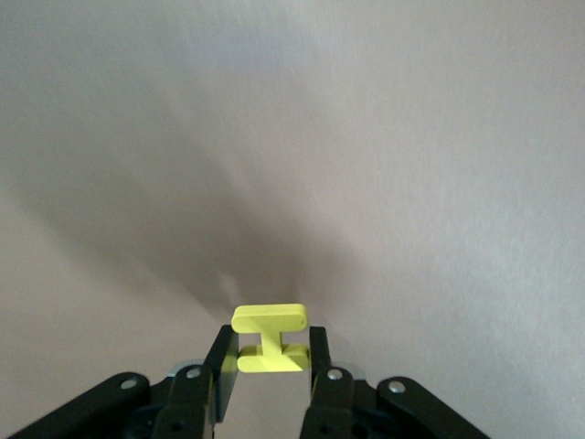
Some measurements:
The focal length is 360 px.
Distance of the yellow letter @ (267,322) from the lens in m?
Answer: 0.140 m from the camera.
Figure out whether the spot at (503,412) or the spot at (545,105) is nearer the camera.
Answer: The spot at (545,105) is in front.
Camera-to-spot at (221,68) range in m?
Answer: Roughly 0.158 m from the viewpoint.
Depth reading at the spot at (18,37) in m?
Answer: About 0.164 m from the camera.
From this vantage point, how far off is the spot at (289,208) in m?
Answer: Roughly 0.168 m.
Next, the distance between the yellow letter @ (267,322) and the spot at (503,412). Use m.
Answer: Straight line: 0.135 m.
